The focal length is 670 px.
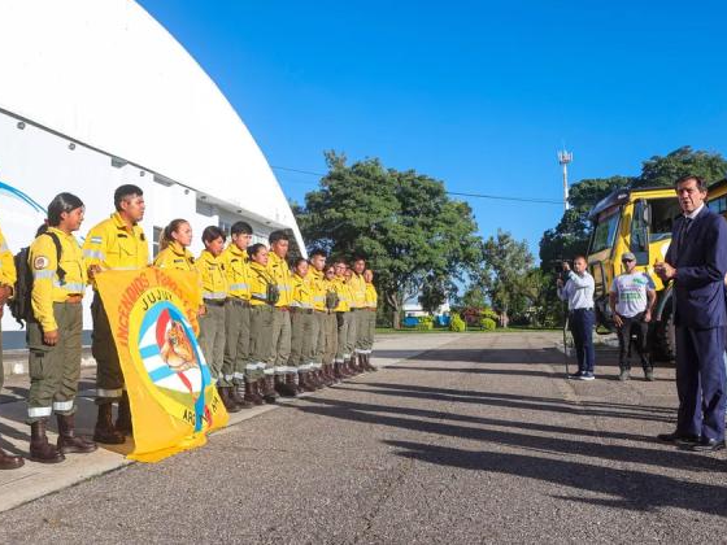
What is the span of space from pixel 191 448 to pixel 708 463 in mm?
3504

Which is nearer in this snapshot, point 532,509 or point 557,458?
point 532,509

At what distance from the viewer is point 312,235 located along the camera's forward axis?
140 ft

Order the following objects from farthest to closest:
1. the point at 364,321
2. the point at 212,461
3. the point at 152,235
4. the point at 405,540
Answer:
the point at 152,235 → the point at 364,321 → the point at 212,461 → the point at 405,540

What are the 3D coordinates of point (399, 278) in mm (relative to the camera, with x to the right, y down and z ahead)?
(2297, 378, 42936)

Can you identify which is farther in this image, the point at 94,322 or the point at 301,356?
the point at 301,356

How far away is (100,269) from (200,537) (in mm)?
2612

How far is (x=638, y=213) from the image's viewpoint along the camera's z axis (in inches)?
436

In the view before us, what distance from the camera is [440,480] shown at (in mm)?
3881

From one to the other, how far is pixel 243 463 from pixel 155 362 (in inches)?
40.3

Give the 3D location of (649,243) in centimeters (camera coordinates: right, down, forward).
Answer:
(473, -48, 1106)

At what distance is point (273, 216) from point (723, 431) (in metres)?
27.3

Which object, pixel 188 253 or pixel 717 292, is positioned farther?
pixel 188 253

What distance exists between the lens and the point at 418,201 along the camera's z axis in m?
43.9

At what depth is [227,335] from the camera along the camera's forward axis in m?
6.87

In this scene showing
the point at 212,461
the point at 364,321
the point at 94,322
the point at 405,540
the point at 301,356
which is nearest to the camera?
the point at 405,540

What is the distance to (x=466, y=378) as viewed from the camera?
10.2m

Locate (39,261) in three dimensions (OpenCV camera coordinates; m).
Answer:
(-2.18, -0.07, 4.46)

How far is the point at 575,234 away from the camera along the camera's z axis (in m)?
49.8

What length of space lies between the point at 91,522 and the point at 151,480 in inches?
31.6

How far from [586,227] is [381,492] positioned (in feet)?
161

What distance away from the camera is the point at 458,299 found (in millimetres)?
54283

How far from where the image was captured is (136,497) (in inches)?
140
